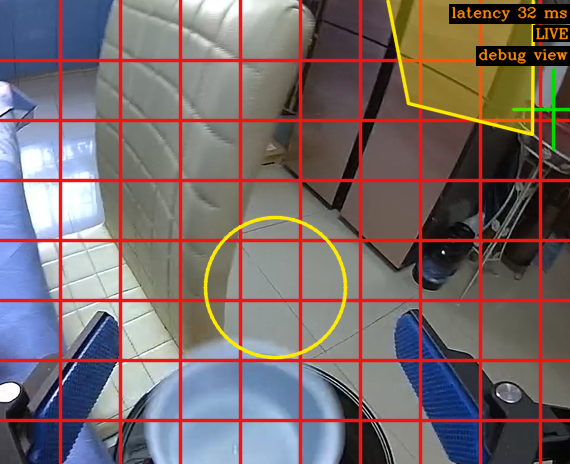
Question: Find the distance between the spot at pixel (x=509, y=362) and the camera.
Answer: 1.27 m

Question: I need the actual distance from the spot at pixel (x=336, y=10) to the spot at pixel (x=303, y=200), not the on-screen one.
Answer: 0.89 m

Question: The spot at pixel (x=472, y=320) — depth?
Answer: 1.40 m

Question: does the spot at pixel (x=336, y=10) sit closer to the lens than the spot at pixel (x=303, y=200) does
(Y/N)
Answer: Y

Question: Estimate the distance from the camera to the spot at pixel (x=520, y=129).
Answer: 1.18 m

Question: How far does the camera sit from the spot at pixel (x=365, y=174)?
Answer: 1.50 m

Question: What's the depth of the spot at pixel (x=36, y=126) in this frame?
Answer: 1.78 m

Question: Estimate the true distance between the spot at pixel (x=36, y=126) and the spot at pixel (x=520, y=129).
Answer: 2.48 m

